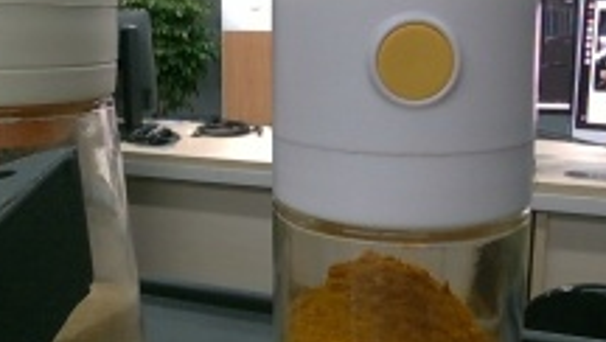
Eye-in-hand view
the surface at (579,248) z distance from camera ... 54.6 in.
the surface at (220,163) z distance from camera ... 62.4 in.
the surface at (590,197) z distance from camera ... 53.0 in.
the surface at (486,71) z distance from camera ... 4.8 in.
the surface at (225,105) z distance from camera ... 166.8 in.
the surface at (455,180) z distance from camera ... 4.8 in.
